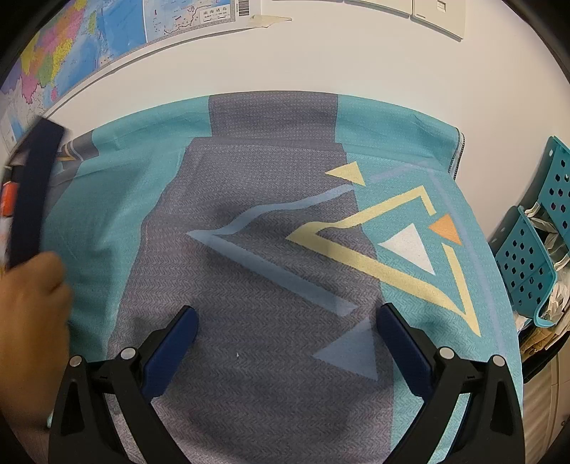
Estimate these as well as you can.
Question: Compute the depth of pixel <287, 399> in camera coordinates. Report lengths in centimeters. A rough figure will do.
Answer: Roughly 9 cm

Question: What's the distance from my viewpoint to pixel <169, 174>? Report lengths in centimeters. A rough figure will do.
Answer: Roughly 19 cm

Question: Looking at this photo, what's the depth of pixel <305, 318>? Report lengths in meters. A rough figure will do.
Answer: Roughly 0.11 m

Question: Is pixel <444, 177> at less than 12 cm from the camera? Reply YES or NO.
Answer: NO

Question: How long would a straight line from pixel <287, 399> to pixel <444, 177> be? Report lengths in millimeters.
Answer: Roughly 250 mm

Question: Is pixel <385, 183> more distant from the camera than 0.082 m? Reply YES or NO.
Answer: YES

